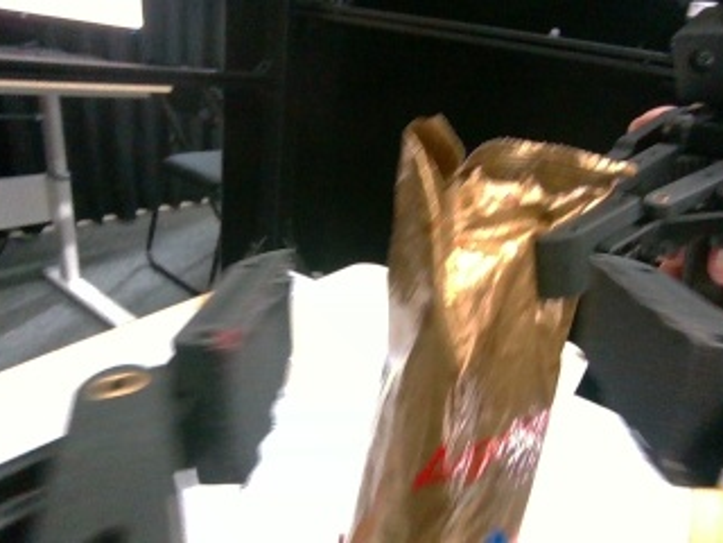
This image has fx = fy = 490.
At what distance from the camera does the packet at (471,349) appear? 13 cm
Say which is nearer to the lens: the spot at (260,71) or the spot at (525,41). the spot at (525,41)
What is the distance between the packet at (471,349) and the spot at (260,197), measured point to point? 147 cm
